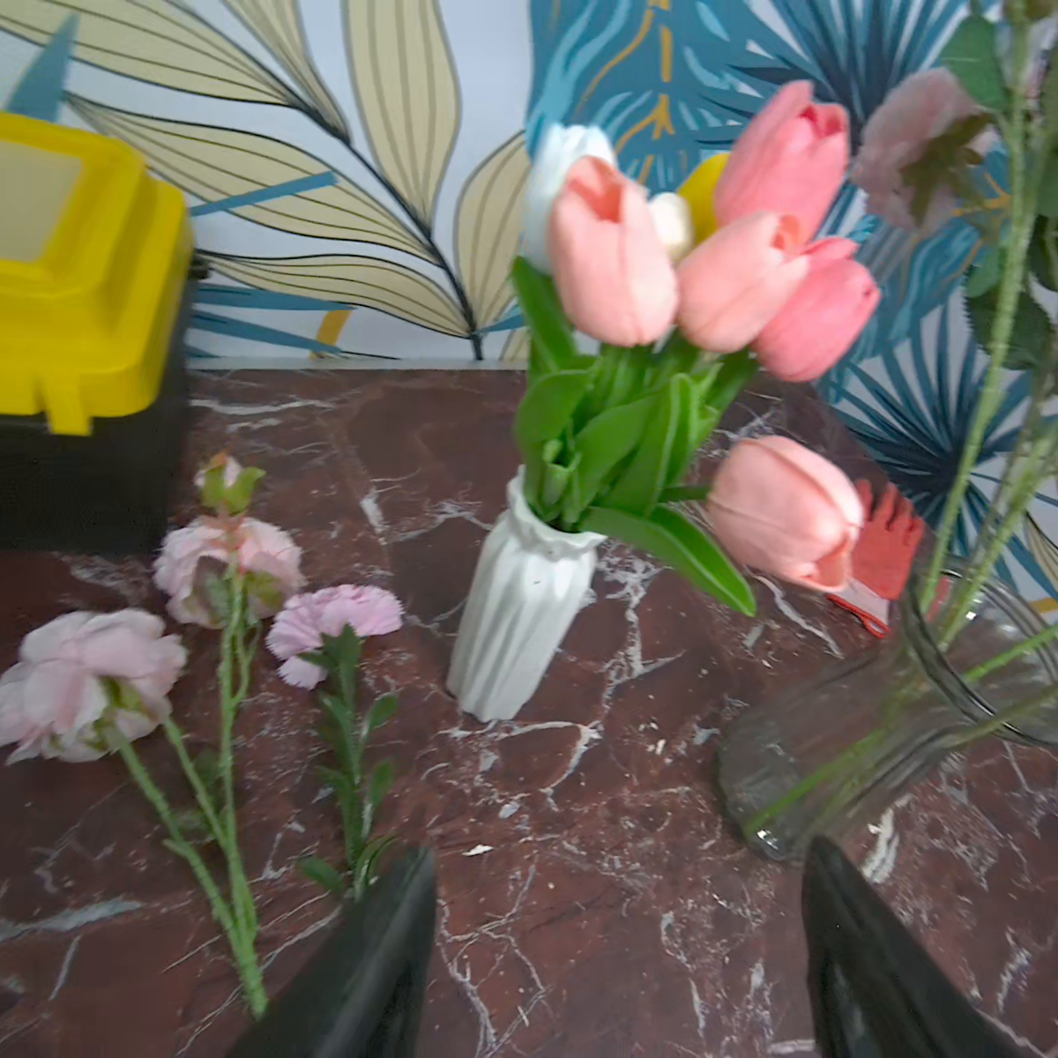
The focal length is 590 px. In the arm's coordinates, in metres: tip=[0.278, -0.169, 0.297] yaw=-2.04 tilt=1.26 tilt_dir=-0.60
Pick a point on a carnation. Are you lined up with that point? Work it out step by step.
Carnation: at (334, 619)
Spot straight below the gripper: (390, 1047)
Error right in the picture: about -0.083 m
Error up in the picture: about 0.175 m
Picture right, in the arm's axes = (cos(yaw), sin(yaw)) = (cos(-2.04), sin(-2.04)) = (-0.452, -0.892)
Picture up, in the arm's axes = (-sin(yaw), cos(yaw)) = (0.892, -0.452)
Move = error right * picture right + error up * picture up = -0.083 * (-0.452, -0.892) + 0.175 * (0.892, -0.452) = (0.194, -0.005) m
Target = tip + move = (0.278, -0.169) + (0.194, -0.005) = (0.472, -0.174) m
Length of the move = sqrt(0.194^2 + (-0.005)^2) = 0.194 m
Lined up (within 0.02 m)? 0.194 >= 0.02, so no
